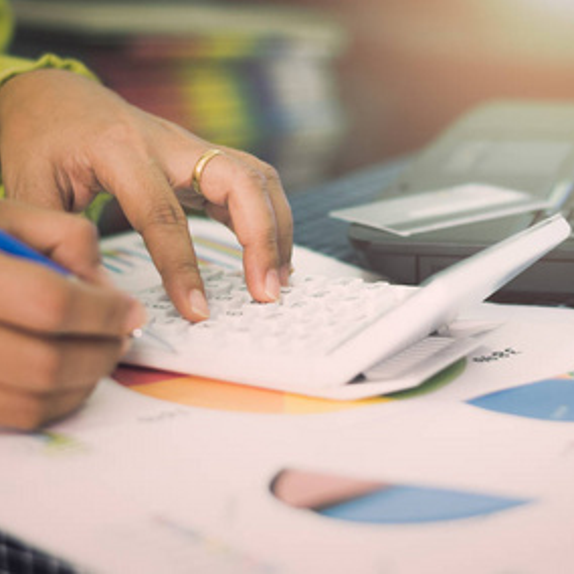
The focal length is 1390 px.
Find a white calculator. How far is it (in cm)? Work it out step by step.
Position in the image: (332, 326)
Edge pixels: (126, 354), (566, 233)
Apparent size = sqrt((566 - 126)**2 + (354 - 233)**2) = 456 px
Actual size ~ 17.0 cm
Depth = focal length * actual size / apparent size = 1390 * 17.0 / 456 = 51.8 cm
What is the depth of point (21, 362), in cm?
45.8
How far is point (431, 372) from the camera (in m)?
0.51
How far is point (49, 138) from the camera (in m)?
0.66
